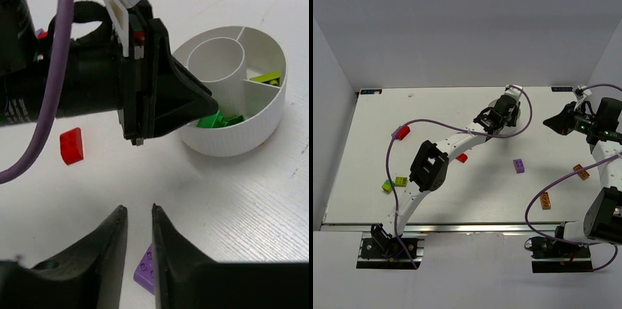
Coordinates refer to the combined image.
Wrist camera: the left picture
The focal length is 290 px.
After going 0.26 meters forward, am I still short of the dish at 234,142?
no

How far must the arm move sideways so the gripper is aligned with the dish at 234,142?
0.099 meters to the right

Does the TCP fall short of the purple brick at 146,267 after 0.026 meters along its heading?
yes

